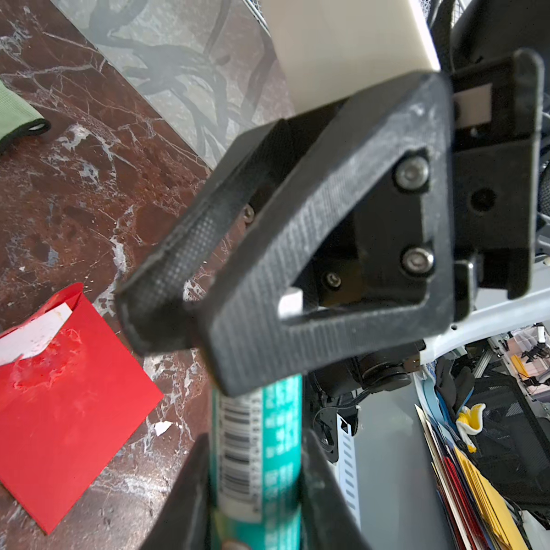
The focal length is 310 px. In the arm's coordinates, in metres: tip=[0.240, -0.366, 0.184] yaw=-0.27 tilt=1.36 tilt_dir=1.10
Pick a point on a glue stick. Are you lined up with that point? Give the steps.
Glue stick: at (256, 447)
Spot straight below the gripper: (59, 531)
Error right in the image: about -0.023 m, after correcting for the viewing angle (in raw pixels, the point is right of the landing spot)
Error up in the image: about -0.011 m, after correcting for the viewing angle (in raw pixels, the point is above the landing spot)
Image right, in the arm's axes = (cos(yaw), sin(yaw)) = (cos(-0.27), sin(-0.27)) = (0.964, -0.267)
Image up, in the arm's axes = (-sin(yaw), cos(yaw)) = (0.267, 0.964)
Move = error right * image right + error up * image up = -0.023 * (0.964, -0.267) + (-0.011) * (0.267, 0.964) = (-0.025, -0.004) m
New position = tip + move = (0.240, -0.366) + (-0.025, -0.004) = (0.215, -0.370) m
Length of the move = sqrt((-0.025)^2 + (-0.004)^2) = 0.025 m
Lined up (within 0.02 m)? 0.025 >= 0.02, so no
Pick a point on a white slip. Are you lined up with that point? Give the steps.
White slip: at (16, 344)
Spot straight below the gripper: (59, 531)
Error right in the image: about -0.069 m
Error up in the image: about 0.088 m
Image right, in the arm's axes = (cos(yaw), sin(yaw)) = (cos(-0.27), sin(-0.27)) = (0.964, -0.267)
Image up, in the arm's axes = (-sin(yaw), cos(yaw)) = (0.267, 0.964)
Move = error right * image right + error up * image up = -0.069 * (0.964, -0.267) + 0.088 * (0.267, 0.964) = (-0.043, 0.103) m
New position = tip + move = (0.240, -0.366) + (-0.043, 0.103) = (0.197, -0.263) m
Length of the move = sqrt((-0.043)^2 + 0.103^2) = 0.112 m
Lined up (within 0.02 m)? 0.112 >= 0.02, so no
